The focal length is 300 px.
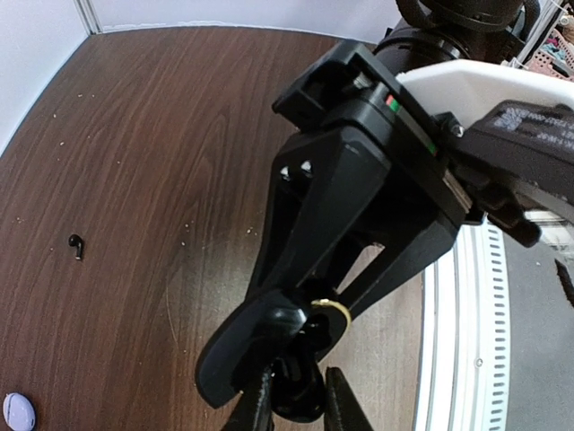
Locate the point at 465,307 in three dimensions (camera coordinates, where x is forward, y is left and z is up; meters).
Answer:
(0.307, -0.201, -0.097)

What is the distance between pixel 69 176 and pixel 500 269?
0.61 m

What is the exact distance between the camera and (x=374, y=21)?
500 millimetres

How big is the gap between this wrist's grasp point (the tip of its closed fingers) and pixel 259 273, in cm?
4.6

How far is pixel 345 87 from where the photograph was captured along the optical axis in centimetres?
9.7

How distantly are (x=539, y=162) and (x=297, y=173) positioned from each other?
8.9 cm

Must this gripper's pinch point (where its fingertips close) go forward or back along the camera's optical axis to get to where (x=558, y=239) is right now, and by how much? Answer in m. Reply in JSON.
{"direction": "back", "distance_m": 0.038}

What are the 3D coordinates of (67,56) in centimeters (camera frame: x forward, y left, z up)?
(47.8, 51.6, 38.3)

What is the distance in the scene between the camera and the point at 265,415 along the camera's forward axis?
2.54 inches

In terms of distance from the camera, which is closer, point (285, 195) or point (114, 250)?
point (285, 195)

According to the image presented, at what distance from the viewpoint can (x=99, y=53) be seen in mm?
469

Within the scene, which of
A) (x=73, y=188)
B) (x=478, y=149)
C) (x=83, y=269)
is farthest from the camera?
(x=73, y=188)

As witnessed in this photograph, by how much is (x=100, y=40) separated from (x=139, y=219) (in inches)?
19.62

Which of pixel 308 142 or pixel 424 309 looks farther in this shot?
pixel 424 309

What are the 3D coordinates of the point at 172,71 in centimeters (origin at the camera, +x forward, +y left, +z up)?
(43.9, 20.7, 26.0)

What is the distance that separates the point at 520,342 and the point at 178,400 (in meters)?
0.41

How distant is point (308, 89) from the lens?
10.3 centimetres

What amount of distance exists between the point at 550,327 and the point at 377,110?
0.43 metres

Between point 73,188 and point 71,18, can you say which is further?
point 71,18

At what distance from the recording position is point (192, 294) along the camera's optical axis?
0.30 m

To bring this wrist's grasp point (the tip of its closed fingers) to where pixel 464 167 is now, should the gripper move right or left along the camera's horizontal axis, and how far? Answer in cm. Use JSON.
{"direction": "right", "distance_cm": 4.5}

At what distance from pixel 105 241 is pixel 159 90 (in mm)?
258

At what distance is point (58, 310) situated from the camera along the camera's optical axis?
0.28m

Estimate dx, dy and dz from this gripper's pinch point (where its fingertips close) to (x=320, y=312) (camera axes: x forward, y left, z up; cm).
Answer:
(0.3, -0.7, 2.4)

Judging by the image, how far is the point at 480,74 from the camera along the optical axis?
0.220ft

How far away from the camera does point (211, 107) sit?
1.332ft

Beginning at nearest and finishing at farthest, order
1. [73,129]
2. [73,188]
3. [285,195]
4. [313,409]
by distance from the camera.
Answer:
[313,409], [285,195], [73,188], [73,129]
